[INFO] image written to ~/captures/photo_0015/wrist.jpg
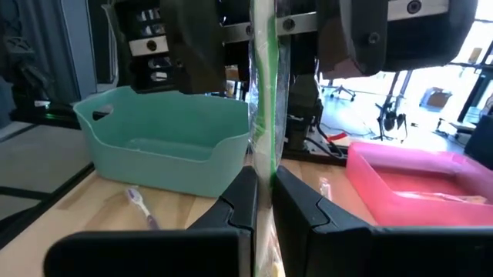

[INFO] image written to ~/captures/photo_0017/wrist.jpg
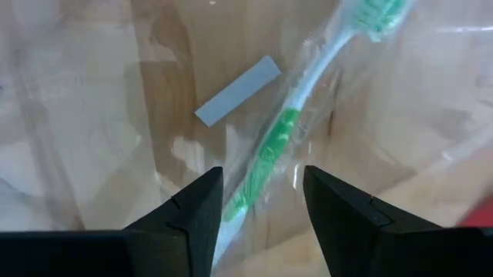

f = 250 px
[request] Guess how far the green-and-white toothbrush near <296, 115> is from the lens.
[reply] 11.0 cm
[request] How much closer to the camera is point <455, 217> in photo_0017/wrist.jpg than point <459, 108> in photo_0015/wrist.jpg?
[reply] 335.7 cm
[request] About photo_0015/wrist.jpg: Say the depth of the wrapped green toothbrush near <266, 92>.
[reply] 10.0 cm
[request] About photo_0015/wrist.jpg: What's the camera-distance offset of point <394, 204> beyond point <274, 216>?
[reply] 27.4 cm
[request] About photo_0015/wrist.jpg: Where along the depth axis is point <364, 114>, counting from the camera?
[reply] 369.3 cm
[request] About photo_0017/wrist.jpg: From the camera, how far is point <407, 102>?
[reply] 11.0 cm
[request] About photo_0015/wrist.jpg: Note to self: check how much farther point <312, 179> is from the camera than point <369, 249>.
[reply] 45.1 cm
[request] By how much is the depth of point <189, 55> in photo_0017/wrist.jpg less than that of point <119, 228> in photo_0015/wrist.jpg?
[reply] 22.2 cm
